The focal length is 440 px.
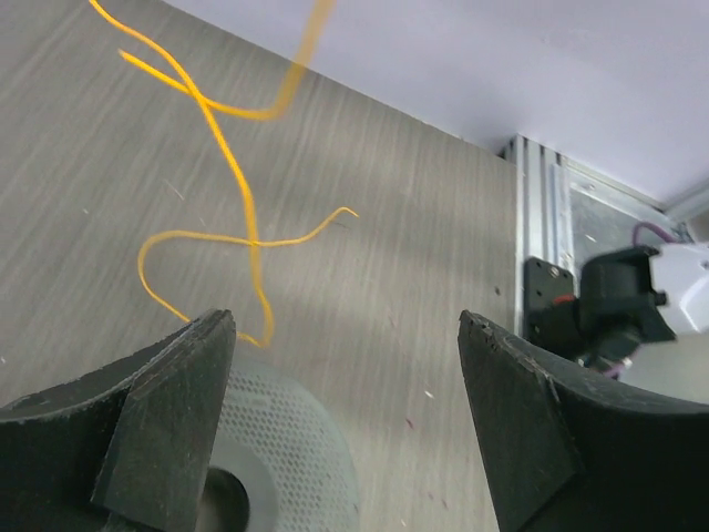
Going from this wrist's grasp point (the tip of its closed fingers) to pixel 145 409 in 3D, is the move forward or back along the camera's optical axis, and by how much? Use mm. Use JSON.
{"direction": "back", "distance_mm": 63}

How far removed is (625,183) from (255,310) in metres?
0.61

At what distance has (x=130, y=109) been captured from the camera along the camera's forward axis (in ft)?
1.41

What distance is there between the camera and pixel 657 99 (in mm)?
554

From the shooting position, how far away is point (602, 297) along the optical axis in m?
0.38

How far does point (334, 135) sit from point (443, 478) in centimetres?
38.1

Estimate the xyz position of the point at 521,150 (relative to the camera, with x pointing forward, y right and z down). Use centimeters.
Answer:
(63.1, 24.2, -17.2)

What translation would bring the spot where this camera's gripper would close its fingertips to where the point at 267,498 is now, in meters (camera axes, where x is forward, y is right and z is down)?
(0.122, -0.052, 0.126)

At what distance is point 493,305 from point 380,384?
17.3 cm

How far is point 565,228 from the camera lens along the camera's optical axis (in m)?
0.59

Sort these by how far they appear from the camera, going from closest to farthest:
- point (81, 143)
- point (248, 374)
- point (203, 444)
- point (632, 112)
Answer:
point (203, 444), point (248, 374), point (81, 143), point (632, 112)

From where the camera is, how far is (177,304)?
0.37m

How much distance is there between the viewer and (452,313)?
0.47 metres

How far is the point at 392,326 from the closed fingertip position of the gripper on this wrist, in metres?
0.29

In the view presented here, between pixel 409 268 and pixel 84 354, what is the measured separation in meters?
0.31

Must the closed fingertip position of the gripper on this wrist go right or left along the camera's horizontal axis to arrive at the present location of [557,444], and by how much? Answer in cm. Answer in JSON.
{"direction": "right", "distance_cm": 4.1}

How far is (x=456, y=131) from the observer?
652 mm

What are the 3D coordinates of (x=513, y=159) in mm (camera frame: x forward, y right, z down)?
(631, 230, -159)

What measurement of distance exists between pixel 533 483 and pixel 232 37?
56.9 cm

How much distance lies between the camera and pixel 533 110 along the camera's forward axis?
0.60 metres

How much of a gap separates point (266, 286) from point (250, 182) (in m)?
0.12

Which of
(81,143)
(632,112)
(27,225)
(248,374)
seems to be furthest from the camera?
(632,112)

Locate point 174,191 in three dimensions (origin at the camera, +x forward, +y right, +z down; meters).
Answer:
(0.410, -0.171, -0.073)

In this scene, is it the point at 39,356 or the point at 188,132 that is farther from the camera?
the point at 188,132

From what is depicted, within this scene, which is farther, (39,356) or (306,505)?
(39,356)

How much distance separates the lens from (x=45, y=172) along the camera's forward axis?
0.37 meters
